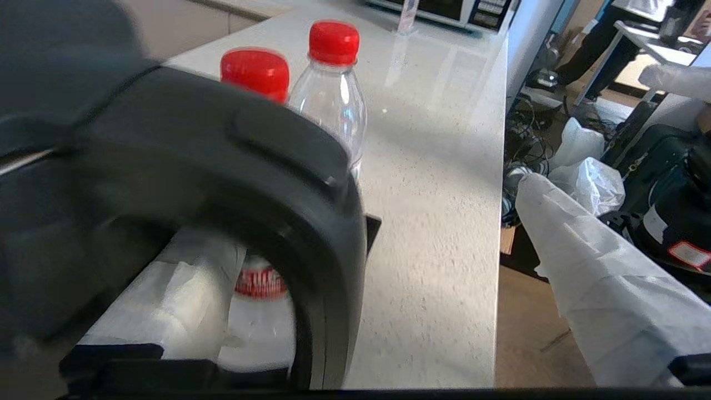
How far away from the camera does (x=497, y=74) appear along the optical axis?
0.857 metres

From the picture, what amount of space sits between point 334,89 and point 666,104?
1.550m

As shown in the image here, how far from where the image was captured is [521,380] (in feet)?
3.745

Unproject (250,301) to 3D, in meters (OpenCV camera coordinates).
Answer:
(-0.070, 0.065, 0.238)

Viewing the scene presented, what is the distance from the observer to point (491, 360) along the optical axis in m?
0.312

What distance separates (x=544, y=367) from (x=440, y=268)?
1087 mm

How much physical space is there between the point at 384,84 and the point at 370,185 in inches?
12.70

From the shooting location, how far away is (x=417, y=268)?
375mm

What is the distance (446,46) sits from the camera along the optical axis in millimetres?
960

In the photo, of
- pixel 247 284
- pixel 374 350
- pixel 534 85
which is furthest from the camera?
pixel 534 85

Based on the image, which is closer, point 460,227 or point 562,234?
point 562,234

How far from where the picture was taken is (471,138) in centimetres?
60.5

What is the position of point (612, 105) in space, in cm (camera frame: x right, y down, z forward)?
(184.7, -71.0, 257.9)

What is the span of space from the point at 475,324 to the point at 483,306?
0.082 feet

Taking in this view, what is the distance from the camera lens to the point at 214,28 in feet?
3.604

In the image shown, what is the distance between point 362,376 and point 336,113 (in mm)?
199

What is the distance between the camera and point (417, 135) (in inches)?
22.96

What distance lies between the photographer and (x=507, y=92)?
1.329 meters

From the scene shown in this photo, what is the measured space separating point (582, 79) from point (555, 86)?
17.46 inches

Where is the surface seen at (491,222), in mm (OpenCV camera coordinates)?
(169, 23, 450)

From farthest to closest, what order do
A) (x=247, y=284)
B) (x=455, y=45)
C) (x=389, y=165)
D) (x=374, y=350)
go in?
(x=455, y=45), (x=389, y=165), (x=374, y=350), (x=247, y=284)

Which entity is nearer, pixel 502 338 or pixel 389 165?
pixel 389 165
